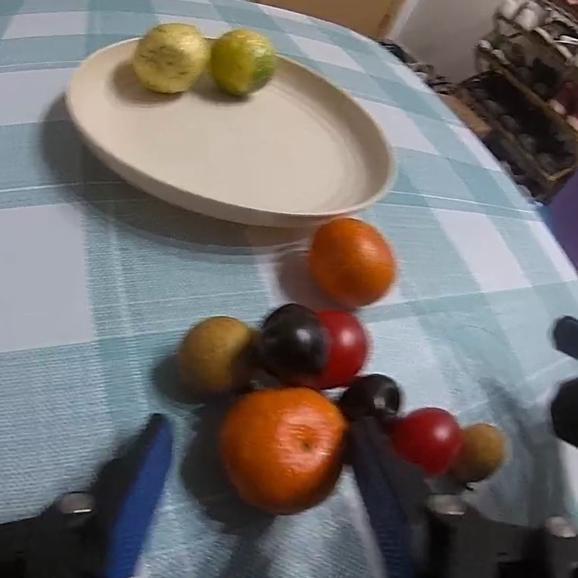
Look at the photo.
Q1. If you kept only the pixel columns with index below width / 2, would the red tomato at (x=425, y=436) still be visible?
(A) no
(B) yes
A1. (A) no

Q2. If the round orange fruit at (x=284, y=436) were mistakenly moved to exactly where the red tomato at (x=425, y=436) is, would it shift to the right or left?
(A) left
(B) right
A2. (B) right

